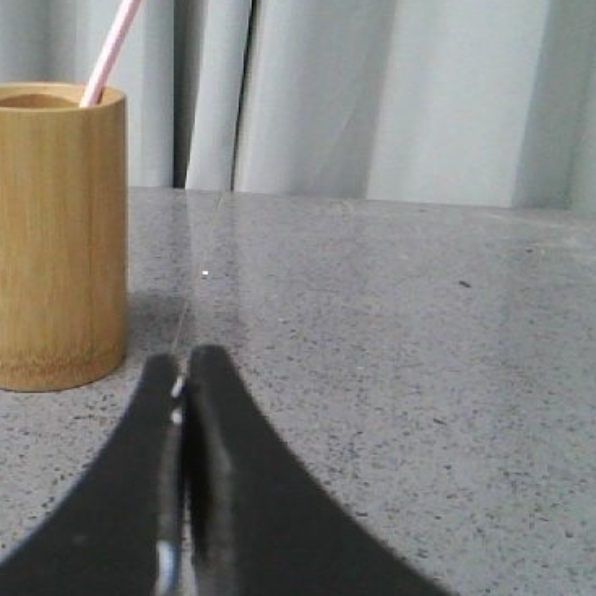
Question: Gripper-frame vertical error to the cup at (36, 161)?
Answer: 3.2 centimetres down

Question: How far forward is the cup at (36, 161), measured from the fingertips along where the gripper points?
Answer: 21.1 centimetres

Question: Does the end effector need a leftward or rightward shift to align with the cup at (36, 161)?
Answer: left

